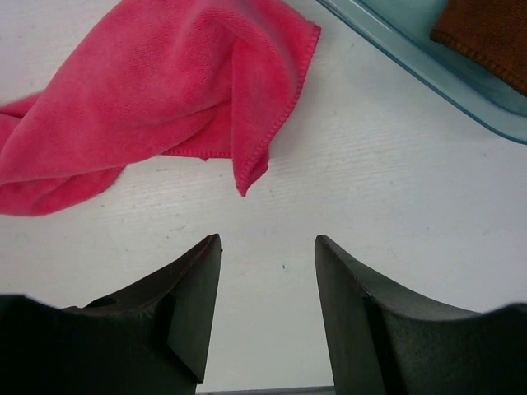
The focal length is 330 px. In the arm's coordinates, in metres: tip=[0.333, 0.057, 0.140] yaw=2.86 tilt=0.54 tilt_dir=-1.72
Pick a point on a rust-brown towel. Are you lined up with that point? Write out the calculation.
Rust-brown towel: pixel (486, 30)
Where the gripper would land: (281, 172)
Offset right in the image ≈ 0.119 m
Offset up in the image ≈ 0.098 m
Image right, in the arm's axes = (cos(yaw), sin(yaw)) = (cos(2.86), sin(2.86)) = (-0.961, 0.278)
Image up, in the arm's axes = (-sin(yaw), cos(yaw)) = (-0.278, -0.961)
Move = offset right × image right + offset up × image up = 0.119 × (-0.961, 0.278) + 0.098 × (-0.278, -0.961) = (-0.142, -0.061) m
Goal = tip + move = (0.333, 0.057) + (-0.142, -0.061) = (0.191, -0.004) m
Length of the move = √((-0.142)² + (-0.061)²) = 0.155 m
Lined up (within 0.02 m)? 0.155 ≥ 0.02, so no
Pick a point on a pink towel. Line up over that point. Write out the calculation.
Pink towel: pixel (198, 78)
Where the gripper would land: (281, 172)
Offset right in the image ≈ -0.054 m
Offset up in the image ≈ 0.074 m
Image right, in the arm's axes = (cos(yaw), sin(yaw)) = (cos(2.86), sin(2.86)) = (-0.961, 0.278)
Image up, in the arm's axes = (-sin(yaw), cos(yaw)) = (-0.278, -0.961)
Move = offset right × image right + offset up × image up = -0.054 × (-0.961, 0.278) + 0.074 × (-0.278, -0.961) = (0.031, -0.086) m
Goal = tip + move = (0.333, 0.057) + (0.031, -0.086) = (0.364, -0.029) m
Length of the move = √(0.031² + (-0.086)²) = 0.091 m
Lined up already (within 0.02 m)? 0.091 ≥ 0.02, so no
